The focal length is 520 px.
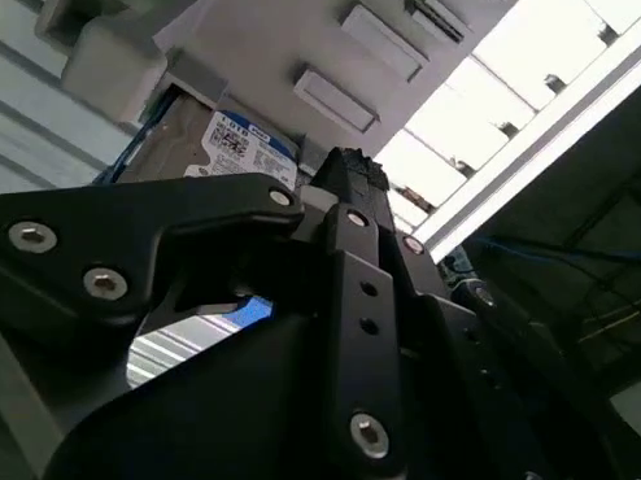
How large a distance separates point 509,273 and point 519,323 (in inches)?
55.21

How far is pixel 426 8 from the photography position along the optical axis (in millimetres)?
275

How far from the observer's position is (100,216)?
0.265ft

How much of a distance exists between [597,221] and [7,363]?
144.3 cm

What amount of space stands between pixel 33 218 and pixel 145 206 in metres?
0.019

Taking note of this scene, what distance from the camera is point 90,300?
6.7cm

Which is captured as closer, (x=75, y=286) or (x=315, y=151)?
(x=75, y=286)

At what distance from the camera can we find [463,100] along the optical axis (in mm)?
335

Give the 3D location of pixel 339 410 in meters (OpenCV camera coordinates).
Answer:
(0.002, 0.021, 0.065)

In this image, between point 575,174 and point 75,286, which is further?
point 575,174

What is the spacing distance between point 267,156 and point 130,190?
8.53 inches

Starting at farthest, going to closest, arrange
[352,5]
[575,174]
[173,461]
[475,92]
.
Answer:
[575,174], [475,92], [352,5], [173,461]

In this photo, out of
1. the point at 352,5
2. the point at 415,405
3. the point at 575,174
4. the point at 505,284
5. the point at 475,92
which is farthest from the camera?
the point at 505,284

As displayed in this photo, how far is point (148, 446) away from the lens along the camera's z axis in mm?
59

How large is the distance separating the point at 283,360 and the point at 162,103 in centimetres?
23.7

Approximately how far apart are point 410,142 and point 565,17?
120mm

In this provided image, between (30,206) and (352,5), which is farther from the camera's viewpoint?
(352,5)

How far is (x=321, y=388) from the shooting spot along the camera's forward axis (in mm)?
69

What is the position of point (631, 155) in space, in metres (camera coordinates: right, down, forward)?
(0.753, -0.206, 1.231)

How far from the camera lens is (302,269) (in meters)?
0.108

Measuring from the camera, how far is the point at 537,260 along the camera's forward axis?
139.7cm

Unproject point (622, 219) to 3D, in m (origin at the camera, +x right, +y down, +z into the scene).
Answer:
(0.762, -0.051, 1.293)

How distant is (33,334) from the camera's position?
68mm
